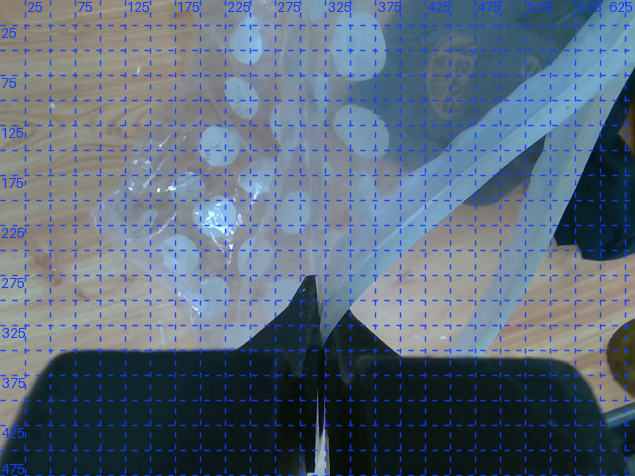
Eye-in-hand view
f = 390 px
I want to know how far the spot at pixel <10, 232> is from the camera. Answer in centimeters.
28 cm
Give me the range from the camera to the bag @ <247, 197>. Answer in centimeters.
30 cm
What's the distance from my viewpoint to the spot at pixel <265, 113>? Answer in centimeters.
30 cm
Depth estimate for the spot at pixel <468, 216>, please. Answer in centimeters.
35 cm
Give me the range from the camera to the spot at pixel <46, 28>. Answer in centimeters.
27 cm
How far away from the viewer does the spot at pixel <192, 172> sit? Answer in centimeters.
30 cm
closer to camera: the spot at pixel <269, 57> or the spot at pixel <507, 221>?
the spot at pixel <269, 57>
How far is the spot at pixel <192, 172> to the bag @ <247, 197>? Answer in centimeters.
5 cm
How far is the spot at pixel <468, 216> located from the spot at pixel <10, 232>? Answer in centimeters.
37 cm
